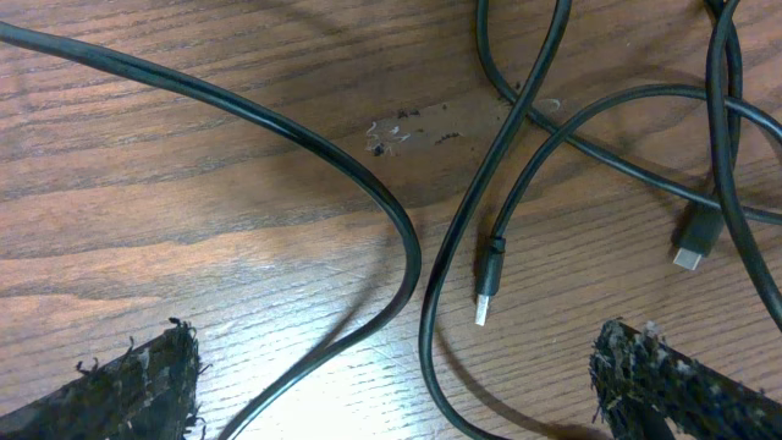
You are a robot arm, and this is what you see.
Measured from the fingertips, the small plug at column 493, row 262 is 8 cm away.
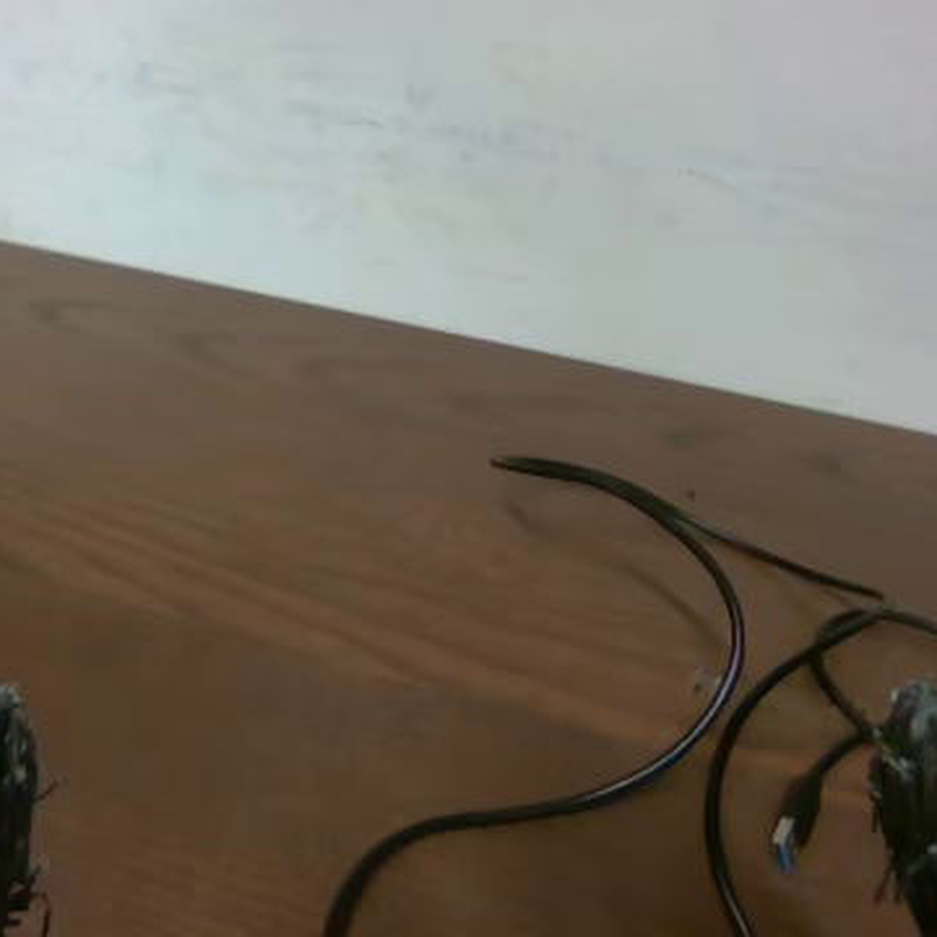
Measured from the fingertips, the small plug is 25 cm away.
